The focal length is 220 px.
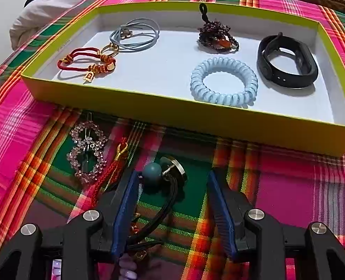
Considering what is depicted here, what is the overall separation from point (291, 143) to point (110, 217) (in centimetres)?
11.1

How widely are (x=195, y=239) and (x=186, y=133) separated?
0.229 ft

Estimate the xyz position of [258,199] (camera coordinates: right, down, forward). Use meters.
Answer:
(0.050, 0.036, 0.115)

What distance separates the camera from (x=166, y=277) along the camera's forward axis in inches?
3.85

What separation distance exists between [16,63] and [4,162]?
177 mm

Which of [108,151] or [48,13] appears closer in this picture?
[108,151]

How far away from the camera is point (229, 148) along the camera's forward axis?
13.6 cm

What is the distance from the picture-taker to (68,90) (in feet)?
0.483

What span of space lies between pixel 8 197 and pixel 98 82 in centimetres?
12.7

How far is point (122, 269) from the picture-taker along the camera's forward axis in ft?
0.322

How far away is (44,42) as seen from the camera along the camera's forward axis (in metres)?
0.260

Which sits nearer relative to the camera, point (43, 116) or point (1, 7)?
point (43, 116)

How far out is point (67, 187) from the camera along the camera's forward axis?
132 millimetres

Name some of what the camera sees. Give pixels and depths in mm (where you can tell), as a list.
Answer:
- black cord hair tie [161, 212]
- woven plaid cloth [295, 200]: 111 mm
- ribbed pale-blue coil [223, 84]: 164 mm
- shallow yellow cardboard tray [189, 109]: 124 mm

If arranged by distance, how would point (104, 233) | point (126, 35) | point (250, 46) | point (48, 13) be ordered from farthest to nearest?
point (48, 13) > point (126, 35) > point (250, 46) > point (104, 233)

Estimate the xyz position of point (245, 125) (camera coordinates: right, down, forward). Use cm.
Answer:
(4.2, -0.8, 12.1)

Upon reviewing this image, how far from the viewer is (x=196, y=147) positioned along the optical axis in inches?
5.50

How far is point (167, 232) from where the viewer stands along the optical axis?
112 millimetres
